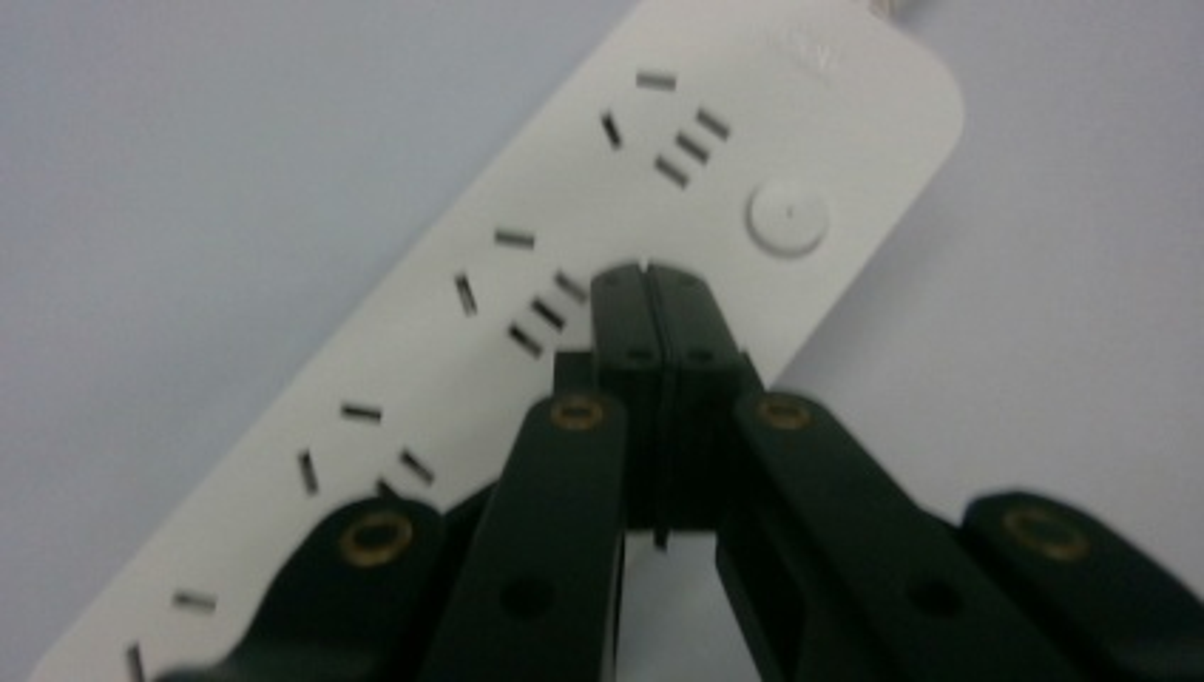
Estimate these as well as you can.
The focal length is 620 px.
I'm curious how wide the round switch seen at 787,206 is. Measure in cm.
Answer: Looks like 1.4 cm.
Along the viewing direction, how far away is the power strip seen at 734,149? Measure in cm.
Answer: Looks like 11.6 cm.
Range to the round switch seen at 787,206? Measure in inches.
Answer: The round switch seen at 787,206 sits about 4.4 in away.
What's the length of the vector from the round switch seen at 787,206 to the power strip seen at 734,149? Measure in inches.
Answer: About 0.6 in, straight-line.
